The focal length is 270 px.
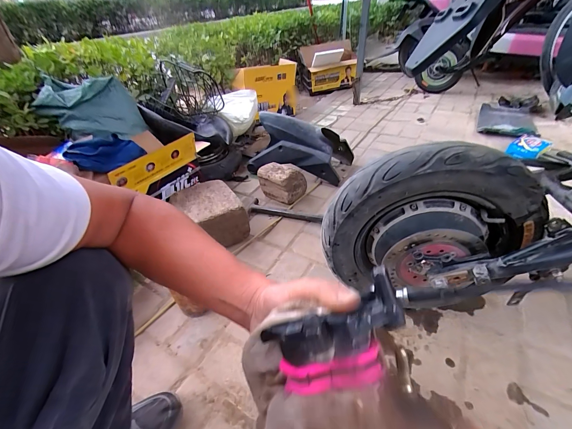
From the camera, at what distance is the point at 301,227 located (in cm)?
94.9

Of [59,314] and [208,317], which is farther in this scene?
[208,317]

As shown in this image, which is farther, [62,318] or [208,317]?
[208,317]

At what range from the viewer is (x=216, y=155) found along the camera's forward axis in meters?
1.242

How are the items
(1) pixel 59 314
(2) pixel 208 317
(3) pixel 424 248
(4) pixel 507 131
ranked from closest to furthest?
(1) pixel 59 314 → (3) pixel 424 248 → (2) pixel 208 317 → (4) pixel 507 131

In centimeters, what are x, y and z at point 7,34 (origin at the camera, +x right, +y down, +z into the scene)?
(-105.1, -68.0, 103.0)

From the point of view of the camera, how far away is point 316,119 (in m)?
1.689

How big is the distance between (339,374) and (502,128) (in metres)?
1.661

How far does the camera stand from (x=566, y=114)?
1.399 meters

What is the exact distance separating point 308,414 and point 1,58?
1.517m

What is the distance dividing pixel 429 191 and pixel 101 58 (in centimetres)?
147.7

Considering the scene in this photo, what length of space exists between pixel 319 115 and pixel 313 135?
0.686 meters

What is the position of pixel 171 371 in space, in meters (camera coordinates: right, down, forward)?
(-0.255, 0.349, 0.605)

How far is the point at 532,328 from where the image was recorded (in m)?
0.616

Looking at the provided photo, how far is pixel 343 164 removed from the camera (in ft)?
4.127

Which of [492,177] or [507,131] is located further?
[507,131]

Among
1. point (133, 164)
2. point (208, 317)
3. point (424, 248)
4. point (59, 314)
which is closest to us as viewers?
point (59, 314)

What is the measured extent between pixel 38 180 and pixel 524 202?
617 millimetres

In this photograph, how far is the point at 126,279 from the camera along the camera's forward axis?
1.044 ft

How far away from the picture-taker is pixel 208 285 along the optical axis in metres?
0.288

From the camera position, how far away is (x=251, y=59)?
2201 millimetres

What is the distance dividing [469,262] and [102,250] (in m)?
0.537

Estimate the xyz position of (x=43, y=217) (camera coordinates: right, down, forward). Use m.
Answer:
(-0.186, 0.003, 0.210)
